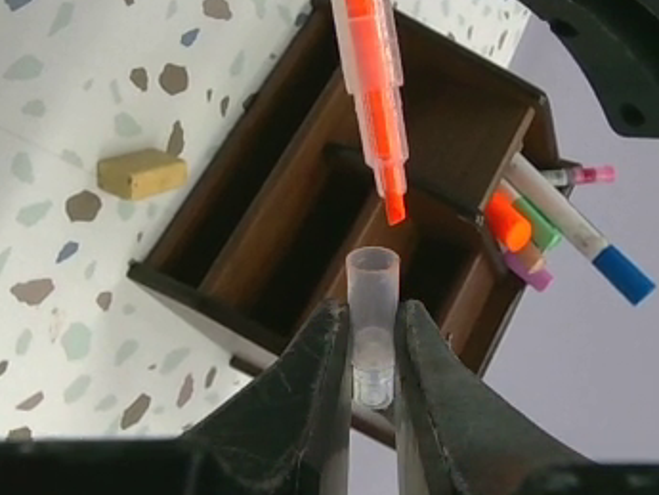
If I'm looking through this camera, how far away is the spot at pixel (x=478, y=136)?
I'd say 38.9 cm.
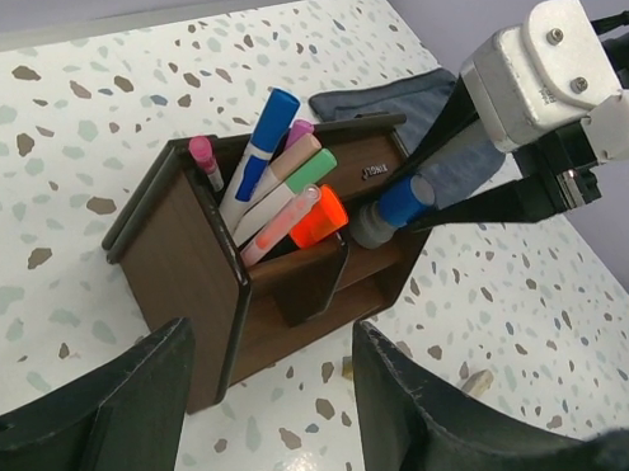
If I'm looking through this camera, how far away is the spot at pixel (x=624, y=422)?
I'd say 60.2 cm.
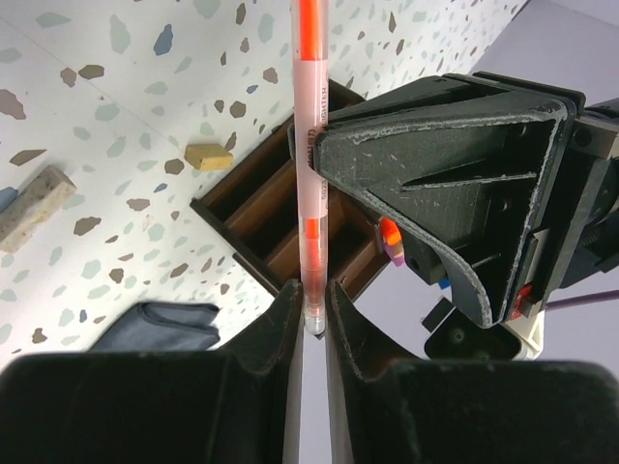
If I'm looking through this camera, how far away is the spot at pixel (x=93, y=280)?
I'd say 31.3 cm.
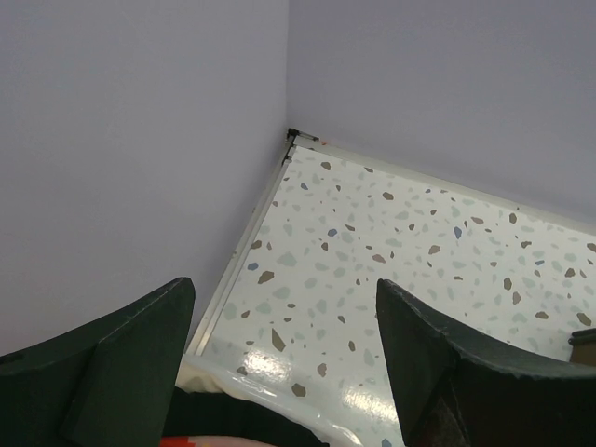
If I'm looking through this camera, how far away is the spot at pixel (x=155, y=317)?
I'd say 10.8 cm.
